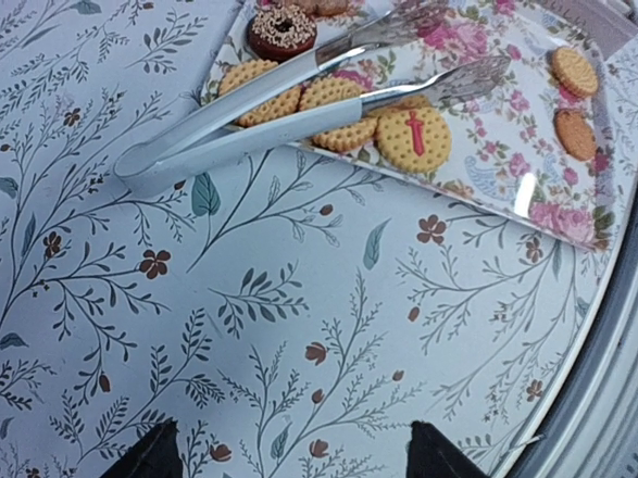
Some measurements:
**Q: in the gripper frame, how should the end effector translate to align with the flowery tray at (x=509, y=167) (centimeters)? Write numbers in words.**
fourteen centimetres right; five centimetres up

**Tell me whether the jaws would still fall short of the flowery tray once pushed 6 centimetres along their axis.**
yes

